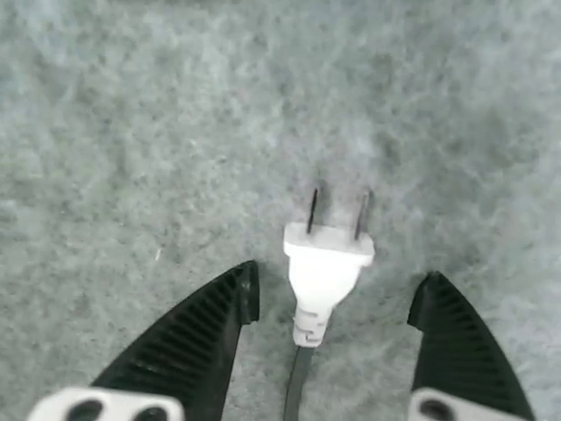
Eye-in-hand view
- depth difference (pixel [349, 396] farther than the white two-prong plug located at [326, 264]) (cm): 4
- distance pixel [349, 396] to pixel [127, 250] (cm): 10
- camera range to pixel [94, 274] (cm): 13
- 3D distance between pixel [94, 274] and the white two-prong plug located at [326, 264] (cm): 7
- real distance pixel [46, 381] to pixel [475, 29] (cm): 18
- estimated 3D distance, pixel [35, 82] to pixel [530, 235] (cm): 14
- front-most of pixel [530, 235], pixel [475, 29]: pixel [475, 29]
